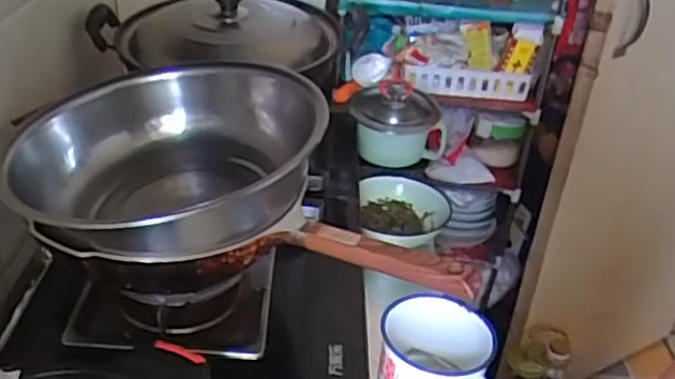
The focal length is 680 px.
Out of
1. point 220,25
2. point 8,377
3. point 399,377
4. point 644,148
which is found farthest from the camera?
point 644,148

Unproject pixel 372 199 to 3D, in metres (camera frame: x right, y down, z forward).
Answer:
(0.057, 0.017, 1.124)

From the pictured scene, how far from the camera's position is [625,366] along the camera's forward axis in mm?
1843

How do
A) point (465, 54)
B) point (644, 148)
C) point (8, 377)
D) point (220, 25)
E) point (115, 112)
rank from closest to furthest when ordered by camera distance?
point (8, 377)
point (115, 112)
point (220, 25)
point (465, 54)
point (644, 148)

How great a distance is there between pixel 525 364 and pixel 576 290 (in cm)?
25.1

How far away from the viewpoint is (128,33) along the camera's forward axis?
3.429 ft

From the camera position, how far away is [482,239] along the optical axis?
153.6 cm

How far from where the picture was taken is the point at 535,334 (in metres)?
1.494

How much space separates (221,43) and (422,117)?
1.282ft

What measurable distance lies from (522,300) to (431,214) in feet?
1.697

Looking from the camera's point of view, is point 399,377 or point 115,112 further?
point 115,112

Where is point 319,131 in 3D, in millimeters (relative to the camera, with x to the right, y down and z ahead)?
(-19, -60, 694)

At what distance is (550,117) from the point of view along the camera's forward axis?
1.350m

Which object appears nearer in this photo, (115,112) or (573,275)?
(115,112)

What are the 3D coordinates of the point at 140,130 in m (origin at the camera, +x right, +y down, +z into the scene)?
(-0.254, -0.077, 0.861)

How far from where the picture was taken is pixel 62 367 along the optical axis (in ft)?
2.050

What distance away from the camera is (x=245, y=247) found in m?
0.681

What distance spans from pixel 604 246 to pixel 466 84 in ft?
1.863

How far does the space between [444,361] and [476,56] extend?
0.694 meters

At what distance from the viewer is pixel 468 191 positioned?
1.426 metres

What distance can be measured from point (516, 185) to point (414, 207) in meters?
0.416

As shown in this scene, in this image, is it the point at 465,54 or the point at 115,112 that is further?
the point at 465,54

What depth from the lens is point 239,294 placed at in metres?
0.841
